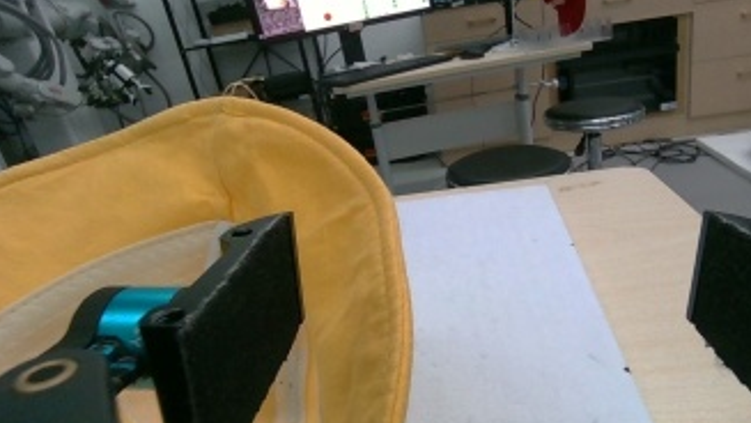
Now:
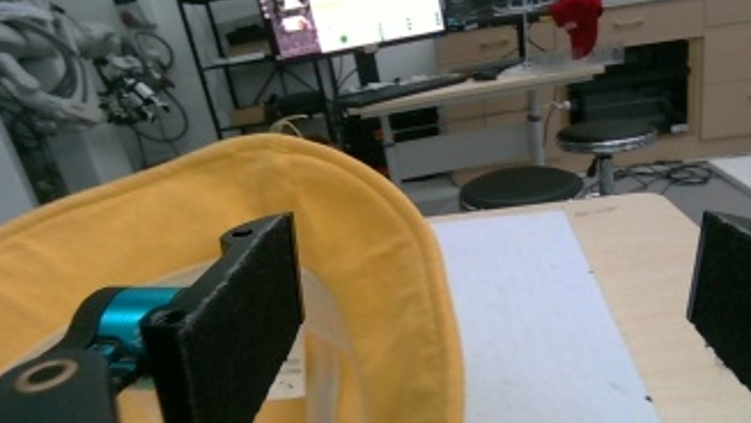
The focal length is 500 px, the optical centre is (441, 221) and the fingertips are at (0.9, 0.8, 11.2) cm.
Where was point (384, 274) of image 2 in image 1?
[340, 239]
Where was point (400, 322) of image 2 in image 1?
[353, 287]
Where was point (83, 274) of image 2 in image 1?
[31, 249]
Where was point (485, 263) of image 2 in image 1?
[466, 238]
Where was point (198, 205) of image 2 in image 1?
[152, 174]
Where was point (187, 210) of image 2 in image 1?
[140, 180]
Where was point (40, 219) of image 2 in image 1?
out of view
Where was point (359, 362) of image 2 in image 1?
[315, 331]
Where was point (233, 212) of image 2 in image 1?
[188, 181]
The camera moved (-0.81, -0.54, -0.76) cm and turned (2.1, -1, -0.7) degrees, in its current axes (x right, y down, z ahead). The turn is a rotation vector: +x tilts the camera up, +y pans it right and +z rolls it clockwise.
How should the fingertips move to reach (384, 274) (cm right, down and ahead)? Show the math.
Same point in image 1: (340, 239)
Lens distortion: small
Corrected for the turn = (340, 239) rotated by (-2.1, 1, 0.7) degrees = (349, 256)
Parallax in x = 349 − 384 = -35 px
Pixels from centre = 349 − 441 = -92 px
Depth = (focal length × move right − pixels from centre × move ahead) / parallax = (500 × (-0.81) − (-92) × (-0.76)) / (-35) = (-405 − 69.92) / (-35) = -474.92 / (-35) = 13.6 cm
Right of the camera = (x − centre x) × depth / focal length = (384 − 441) × 13.6 / 500 = -1.6 cm
Down from the camera = (y − centre y) × depth / focal length = (274 − 221) × 13.6 / 500 = 1.4 cm
From the fingertips = (right, down, depth) − fingertips = (-1.6, 1.4, 13.6) − (0.9, 0.8, 11.2) = (-2.5, 0.6, 2.4) cm
Between the fingers? no
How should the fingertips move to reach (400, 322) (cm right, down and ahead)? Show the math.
Same point in image 1: (353, 287)
Lens distortion: small
Corrected for the turn = (353, 287) rotated by (-2.1, 1, 0.7) degrees = (361, 304)
Parallax in x = 361 − 400 = -39 px
Pixels from centre = 361 − 441 = -80 px
Depth = (focal length × move right − pixels from centre × move ahead) / parallax = (500 × (-0.81) − (-80) × (-0.76)) / (-39) = (-405 − 60.8) / (-39) = -465.8 / (-39) = 11.9 cm
Right of the camera = (x − centre x) × depth / focal length = (400 − 441) × 11.9 / 500 = -1.0 cm
Down from the camera = (y − centre y) × depth / focal length = (322 − 221) × 11.9 / 500 = 2.4 cm
From the fingertips = (right, down, depth) − fingertips = (-1.0, 2.4, 11.9) − (0.9, 0.8, 11.2) = (-1.9, 1.6, 0.7) cm
Between the fingers? maybe
